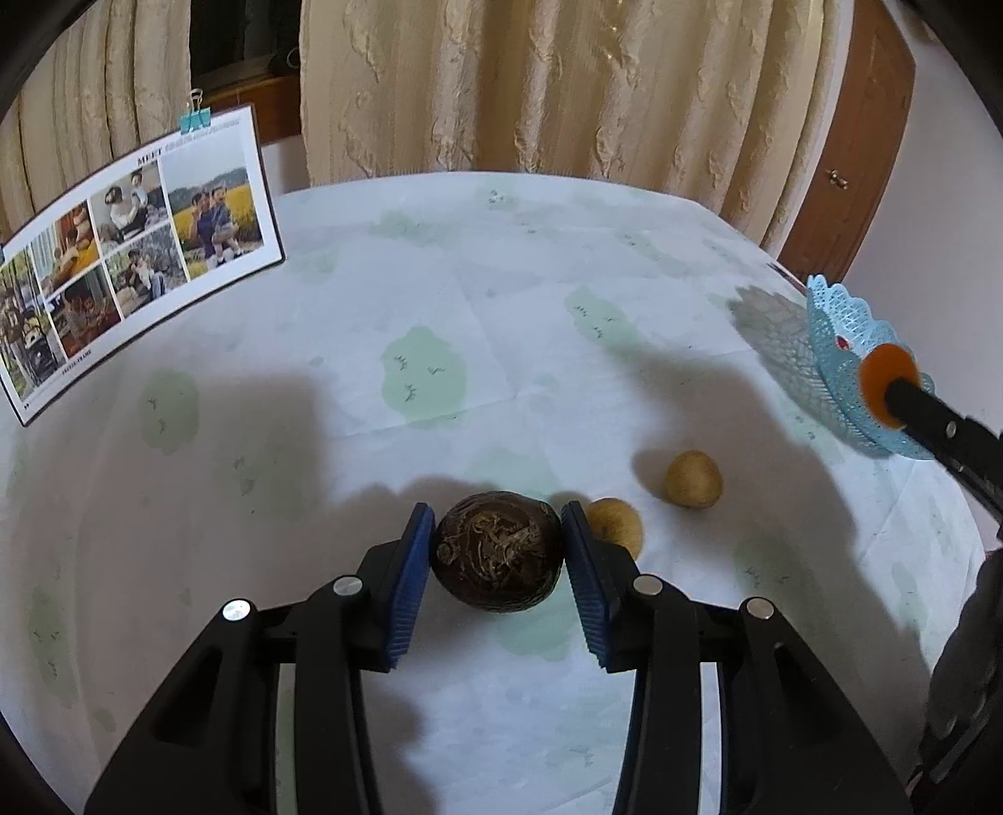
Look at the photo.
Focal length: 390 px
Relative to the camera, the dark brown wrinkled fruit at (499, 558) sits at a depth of 10.2 cm.
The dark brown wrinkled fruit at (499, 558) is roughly 3.9 cm across.
